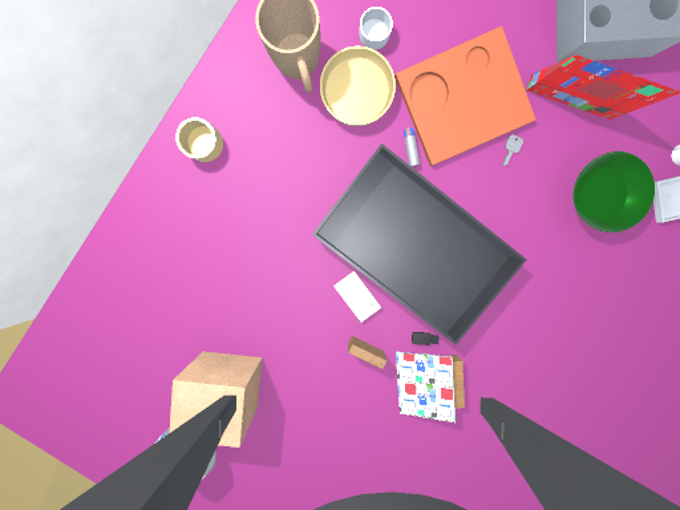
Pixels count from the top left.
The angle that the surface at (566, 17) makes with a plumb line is 0 deg.
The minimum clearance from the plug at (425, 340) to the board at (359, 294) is 0.06 meters.
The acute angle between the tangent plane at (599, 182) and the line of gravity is 90 deg.
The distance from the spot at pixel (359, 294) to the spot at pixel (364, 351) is 0.08 meters.
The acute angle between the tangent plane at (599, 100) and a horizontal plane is 90 deg.
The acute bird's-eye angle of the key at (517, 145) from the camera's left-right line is 67 deg.
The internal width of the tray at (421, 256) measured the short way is 0.14 meters.
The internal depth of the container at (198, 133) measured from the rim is 0.03 meters.
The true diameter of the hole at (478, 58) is 0.03 meters.
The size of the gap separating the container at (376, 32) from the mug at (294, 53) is 0.06 meters.
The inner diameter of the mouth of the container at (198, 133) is 0.04 meters.
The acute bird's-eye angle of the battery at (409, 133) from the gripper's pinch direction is 78 deg.
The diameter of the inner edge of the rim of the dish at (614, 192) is 0.11 meters.
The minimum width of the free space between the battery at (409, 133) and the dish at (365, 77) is 0.04 meters.
